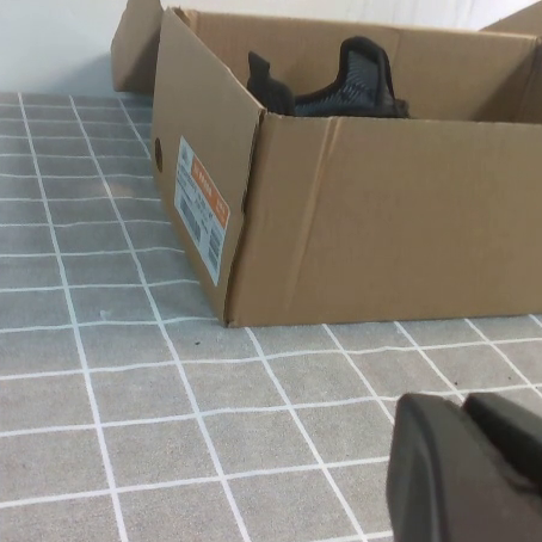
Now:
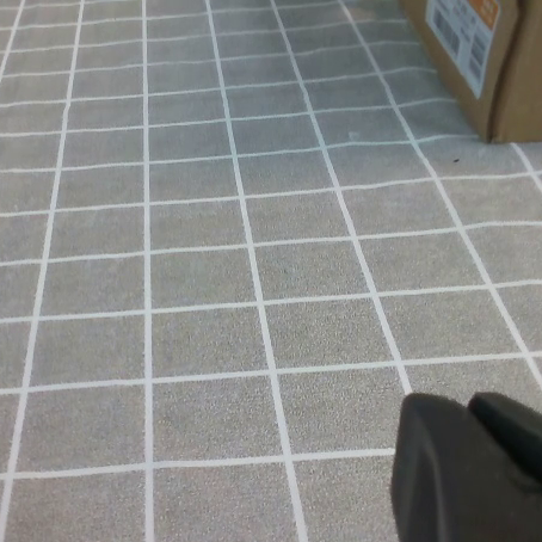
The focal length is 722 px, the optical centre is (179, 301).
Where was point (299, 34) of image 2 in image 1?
[60, 205]
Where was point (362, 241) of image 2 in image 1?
[105, 429]
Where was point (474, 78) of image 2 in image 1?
[212, 267]
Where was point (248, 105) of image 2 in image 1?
[4, 276]
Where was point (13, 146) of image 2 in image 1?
out of view
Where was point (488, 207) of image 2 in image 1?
[224, 392]
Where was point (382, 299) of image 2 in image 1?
[121, 495]
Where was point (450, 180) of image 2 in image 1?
[191, 364]
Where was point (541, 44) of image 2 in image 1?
[264, 246]
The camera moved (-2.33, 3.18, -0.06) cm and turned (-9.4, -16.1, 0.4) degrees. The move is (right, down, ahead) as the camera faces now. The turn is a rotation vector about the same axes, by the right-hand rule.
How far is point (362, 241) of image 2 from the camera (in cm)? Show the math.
Same point in image 1: (105, 429)
Lens distortion: small
Corrected for the turn = (105, 429) rotated by (9.4, 16.1, -0.4) degrees = (310, 309)
Shift in y = 309 − 241 = 68 px
Pixels from centre = 309 − 301 = 8 px
Depth = (focal length × move down − pixels from centre × move ahead) ÷ shift = (722 × 3.18 − 8 × (-0.06)) ÷ 68 = (2295.96 − (-0.48)) ÷ 68 = 2296.44 ÷ 68 = 33.8 cm
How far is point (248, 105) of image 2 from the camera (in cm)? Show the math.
Same point in image 1: (4, 276)
Lens distortion: small
Corrected for the turn = (4, 276) rotated by (9.4, 16.1, -0.4) degrees = (209, 158)
Shift in y = 158 − 105 = 53 px
Pixels from centre = 158 − 301 = -143 px
Depth = (focal length × move down − pixels from centre × move ahead) ÷ shift = (722 × 3.18 − (-143) × (-0.06)) ÷ 53 = (2295.96 − 8.58) ÷ 53 = 2287.38 ÷ 53 = 43.2 cm
